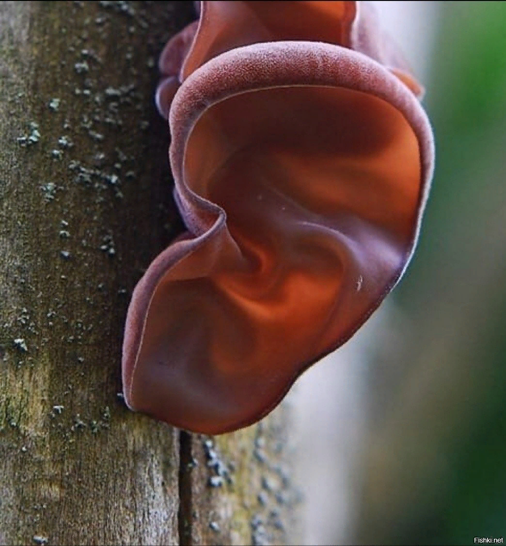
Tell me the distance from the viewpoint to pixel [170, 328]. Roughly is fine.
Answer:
About 16 cm.
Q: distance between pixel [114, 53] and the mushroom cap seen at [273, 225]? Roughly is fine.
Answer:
About 4 cm.
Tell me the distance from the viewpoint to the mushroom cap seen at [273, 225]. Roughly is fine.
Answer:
About 17 cm.
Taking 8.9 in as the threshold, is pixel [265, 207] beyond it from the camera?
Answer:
No.
